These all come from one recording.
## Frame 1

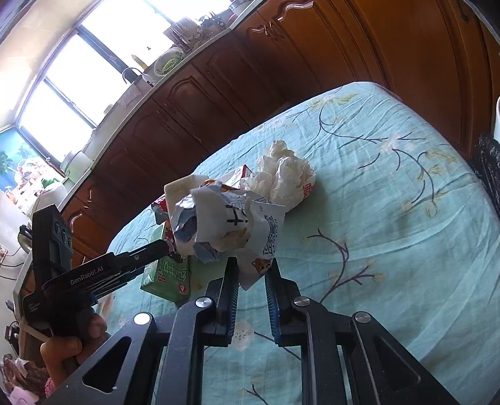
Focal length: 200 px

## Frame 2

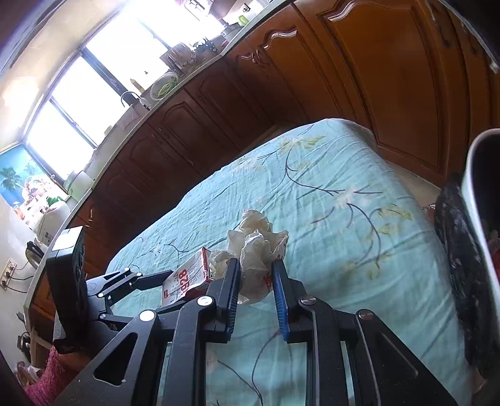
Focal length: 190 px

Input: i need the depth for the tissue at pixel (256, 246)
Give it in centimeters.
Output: 11.7
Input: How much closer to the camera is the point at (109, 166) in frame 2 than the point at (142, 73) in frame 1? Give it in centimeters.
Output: 17.9
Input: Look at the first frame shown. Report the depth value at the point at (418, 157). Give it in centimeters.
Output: 12.0
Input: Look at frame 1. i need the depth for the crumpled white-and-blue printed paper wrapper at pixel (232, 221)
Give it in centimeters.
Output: 9.9
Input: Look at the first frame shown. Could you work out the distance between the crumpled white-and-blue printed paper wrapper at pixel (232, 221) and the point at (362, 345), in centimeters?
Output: 8.0
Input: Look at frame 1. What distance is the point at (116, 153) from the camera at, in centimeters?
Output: 120.6
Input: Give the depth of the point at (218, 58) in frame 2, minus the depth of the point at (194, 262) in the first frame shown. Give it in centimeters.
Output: 78.5
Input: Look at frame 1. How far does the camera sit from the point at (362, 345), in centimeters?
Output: 5.0
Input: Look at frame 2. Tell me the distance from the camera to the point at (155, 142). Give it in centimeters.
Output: 118.6
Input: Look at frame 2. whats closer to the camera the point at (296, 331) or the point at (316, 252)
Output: point at (296, 331)
